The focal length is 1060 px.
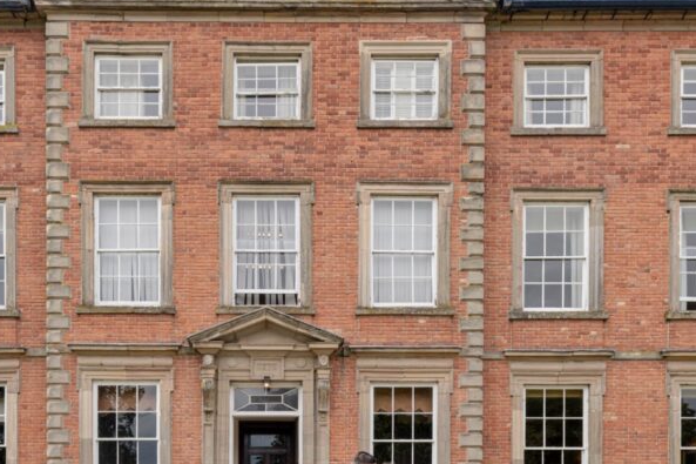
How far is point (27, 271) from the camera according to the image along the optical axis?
19.7m

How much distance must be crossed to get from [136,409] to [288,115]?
6186 mm

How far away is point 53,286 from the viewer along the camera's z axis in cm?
1937

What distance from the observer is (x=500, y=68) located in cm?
2073

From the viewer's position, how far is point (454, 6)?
20.2 meters

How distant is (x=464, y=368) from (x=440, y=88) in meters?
5.24

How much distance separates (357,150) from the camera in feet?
65.6

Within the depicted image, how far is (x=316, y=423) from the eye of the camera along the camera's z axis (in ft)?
63.8

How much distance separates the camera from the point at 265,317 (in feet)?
63.1

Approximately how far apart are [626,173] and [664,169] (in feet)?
2.41

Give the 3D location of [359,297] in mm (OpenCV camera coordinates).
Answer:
(212, 1221, 19782)

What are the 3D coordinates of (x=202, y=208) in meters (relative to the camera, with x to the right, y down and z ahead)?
(-2.71, -0.44, 19.68)

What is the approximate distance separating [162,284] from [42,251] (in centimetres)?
240

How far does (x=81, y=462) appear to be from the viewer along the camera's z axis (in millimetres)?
19187

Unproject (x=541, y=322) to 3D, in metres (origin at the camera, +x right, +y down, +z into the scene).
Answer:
(3.62, 1.70, 20.25)

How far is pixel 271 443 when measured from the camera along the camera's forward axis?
1985 cm

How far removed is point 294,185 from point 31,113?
5.21 meters

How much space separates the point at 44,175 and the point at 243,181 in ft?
12.5
